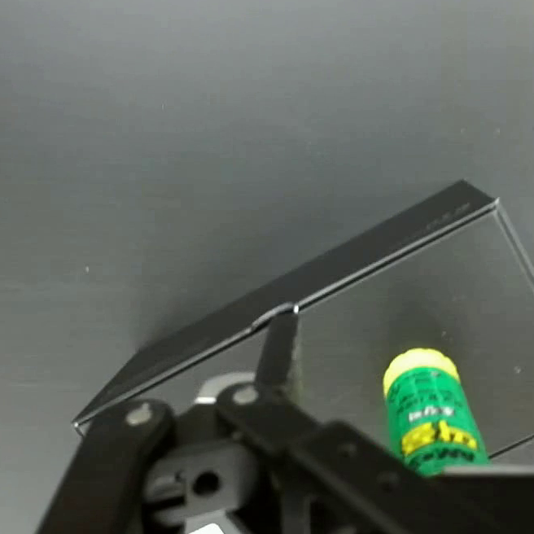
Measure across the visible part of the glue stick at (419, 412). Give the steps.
Actual span ≈ 3.0 cm
Edges: (387, 419), (467, 402)
Span in the image = sqrt((467 - 387)^2 + (419 - 402)^2) = 82 px
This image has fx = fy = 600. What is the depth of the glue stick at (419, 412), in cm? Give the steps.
Depth = focal length * actual span / span in the image = 600 * 3.0 / 82 = 22.0 cm
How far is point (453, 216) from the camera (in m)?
0.243
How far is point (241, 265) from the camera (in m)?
0.316
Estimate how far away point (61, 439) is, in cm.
34.6
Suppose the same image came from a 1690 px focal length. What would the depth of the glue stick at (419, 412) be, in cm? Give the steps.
Depth = focal length * actual span / span in the image = 1690 * 3.0 / 82 = 61.8 cm
